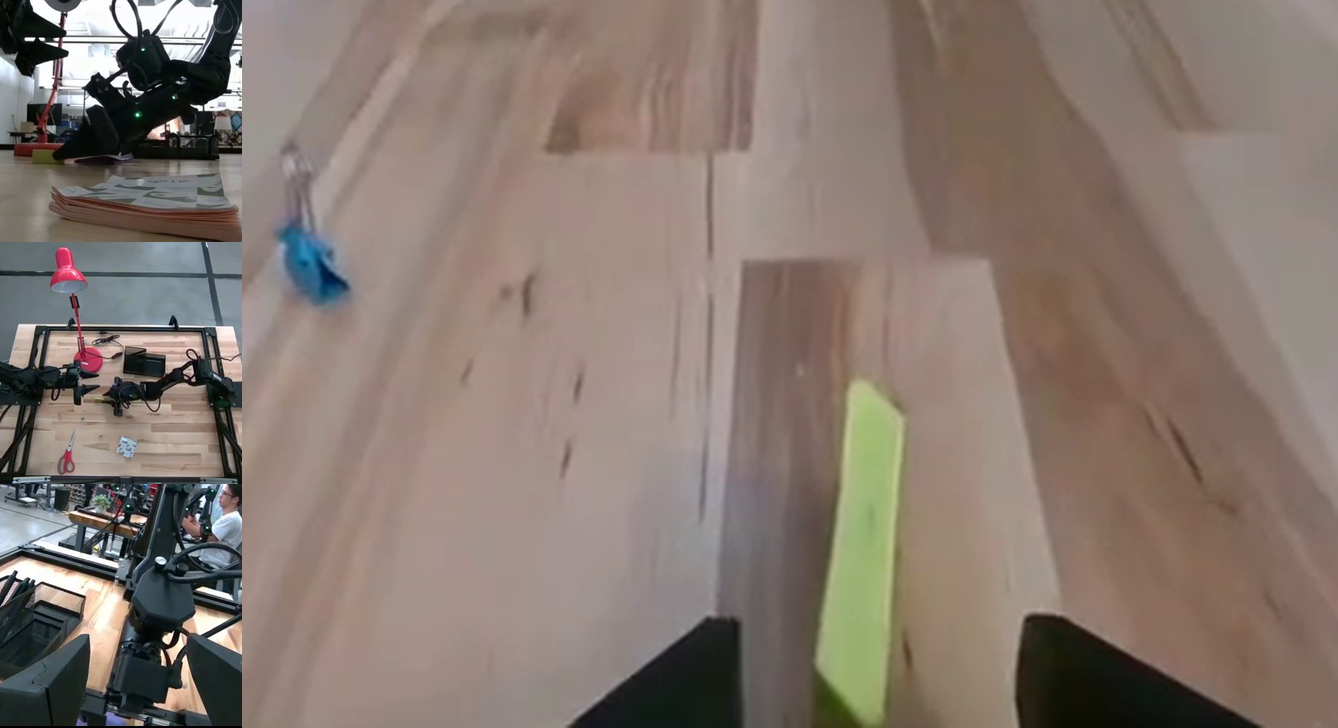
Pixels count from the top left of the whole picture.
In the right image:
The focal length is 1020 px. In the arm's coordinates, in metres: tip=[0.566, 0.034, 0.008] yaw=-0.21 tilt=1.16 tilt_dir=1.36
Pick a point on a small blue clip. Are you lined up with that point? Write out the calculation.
Small blue clip: at (315, 251)
Spot straight below the gripper: (891, 720)
Error right in the picture ≈ -0.093 m
Error up in the picture ≈ 0.087 m
Picture right, in the arm's axes = (cos(yaw), sin(yaw)) = (cos(-0.21), sin(-0.21)) = (0.978, -0.208)
Picture up, in the arm's axes = (-sin(yaw), cos(yaw)) = (0.208, 0.978)
Move = error right × picture right + error up × picture up = -0.093 × (0.978, -0.208) + 0.087 × (0.208, 0.978) = (-0.073, 0.104) m
Target = tip + move = (0.566, 0.034) + (-0.073, 0.104) = (0.493, 0.138) m
Distance to move = √((-0.073)² + 0.104²) = 0.127 m
Lined up (within 0.02 m)? 0.127 ≥ 0.02, so no
